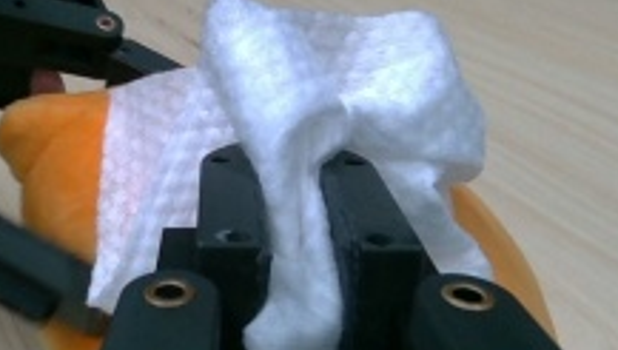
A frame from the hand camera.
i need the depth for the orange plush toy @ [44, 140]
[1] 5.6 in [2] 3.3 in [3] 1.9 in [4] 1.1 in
1

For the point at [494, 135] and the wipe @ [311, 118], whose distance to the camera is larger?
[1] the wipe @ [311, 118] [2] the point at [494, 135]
2

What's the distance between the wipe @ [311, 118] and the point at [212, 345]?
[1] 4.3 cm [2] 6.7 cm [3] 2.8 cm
1

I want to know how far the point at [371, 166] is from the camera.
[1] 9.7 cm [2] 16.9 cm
1

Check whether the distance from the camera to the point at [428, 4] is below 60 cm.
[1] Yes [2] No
1

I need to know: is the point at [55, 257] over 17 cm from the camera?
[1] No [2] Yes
1

